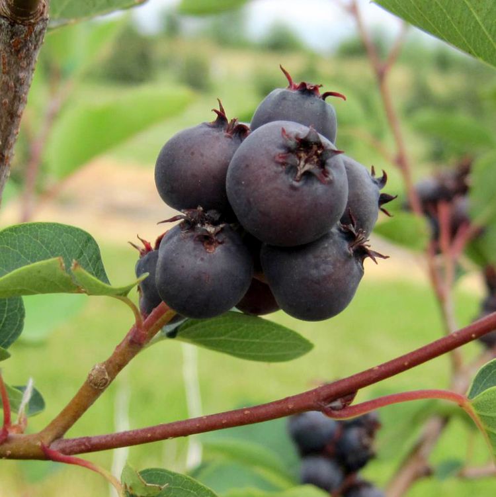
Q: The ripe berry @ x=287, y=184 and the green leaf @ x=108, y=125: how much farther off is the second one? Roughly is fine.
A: 12 cm
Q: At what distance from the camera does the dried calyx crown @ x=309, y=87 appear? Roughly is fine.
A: 11 cm
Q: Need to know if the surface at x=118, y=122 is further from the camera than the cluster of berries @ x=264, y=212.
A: Yes
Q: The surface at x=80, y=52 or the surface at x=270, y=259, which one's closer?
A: The surface at x=270, y=259
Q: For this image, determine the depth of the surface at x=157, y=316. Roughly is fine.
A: 12 cm
